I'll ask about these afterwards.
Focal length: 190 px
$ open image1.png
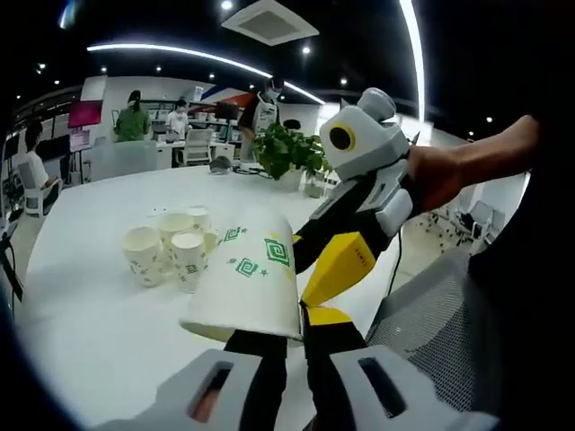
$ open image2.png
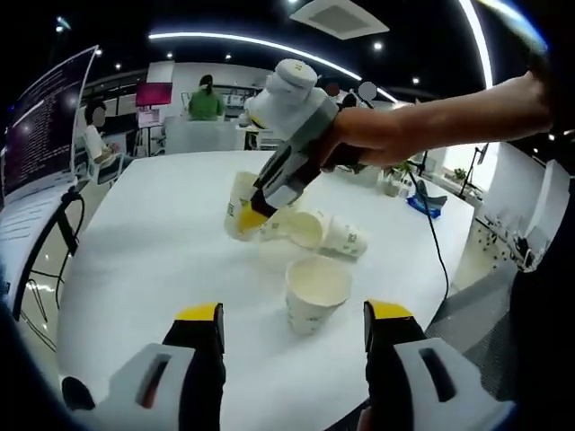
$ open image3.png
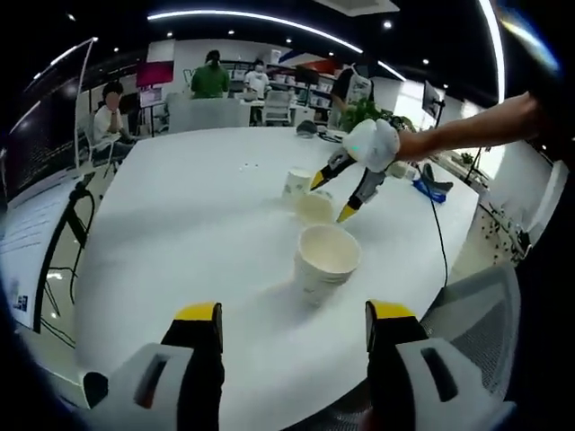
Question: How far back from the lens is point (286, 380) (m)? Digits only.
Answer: 0.168

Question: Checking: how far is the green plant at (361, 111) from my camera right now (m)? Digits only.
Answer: 0.713

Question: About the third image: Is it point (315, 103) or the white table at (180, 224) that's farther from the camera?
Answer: point (315, 103)

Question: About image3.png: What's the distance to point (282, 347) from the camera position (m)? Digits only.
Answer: 0.204

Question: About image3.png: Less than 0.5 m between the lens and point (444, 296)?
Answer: Yep

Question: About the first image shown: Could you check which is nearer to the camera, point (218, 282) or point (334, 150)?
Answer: point (218, 282)

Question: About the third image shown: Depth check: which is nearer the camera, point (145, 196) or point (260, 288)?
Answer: point (260, 288)

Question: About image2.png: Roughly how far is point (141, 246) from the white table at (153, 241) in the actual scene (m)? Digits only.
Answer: 0.029

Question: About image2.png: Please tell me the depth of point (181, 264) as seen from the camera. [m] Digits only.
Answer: 0.283

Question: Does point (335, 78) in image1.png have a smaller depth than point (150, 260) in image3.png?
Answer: Nope

